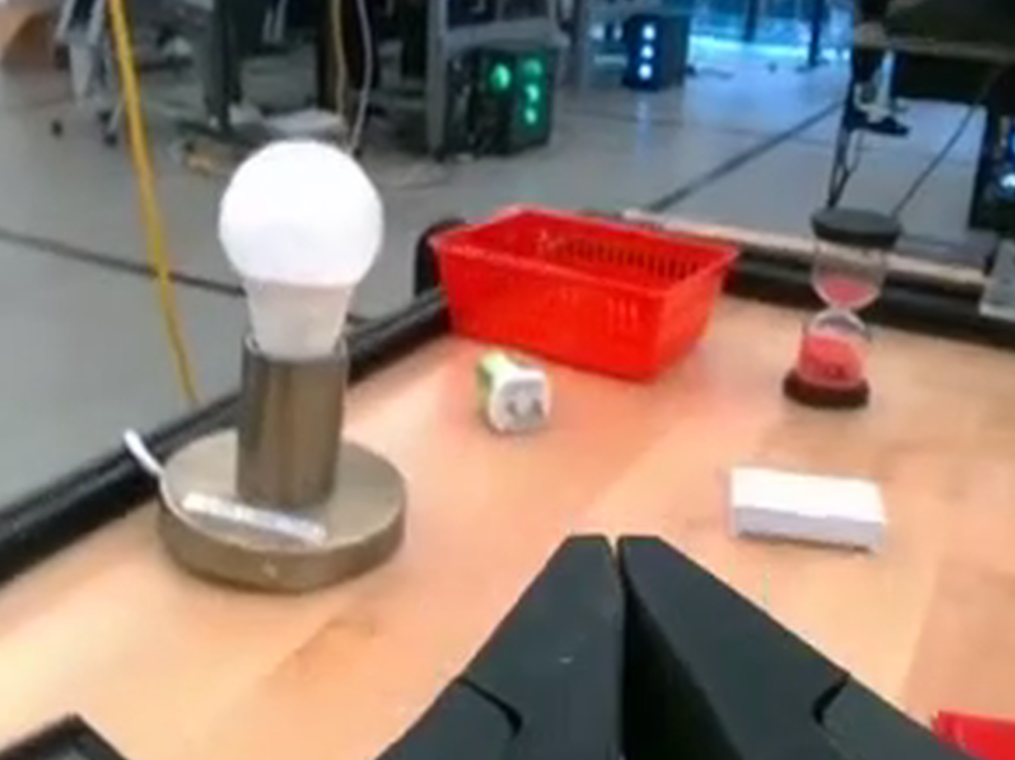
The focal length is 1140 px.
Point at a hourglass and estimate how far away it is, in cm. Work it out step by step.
Position in the image: (827, 383)
Endpoints: (824, 408), (858, 211)
Apparent span = sqrt((858 - 824)^2 + (408 - 211)^2) = 200 px
Real span: about 10.4 cm
Depth = focal length * real span / apparent span = 1140 * 10.4 / 200 = 59.3 cm
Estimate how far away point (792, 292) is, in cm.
75.7
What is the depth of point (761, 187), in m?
3.797
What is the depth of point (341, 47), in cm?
426.4
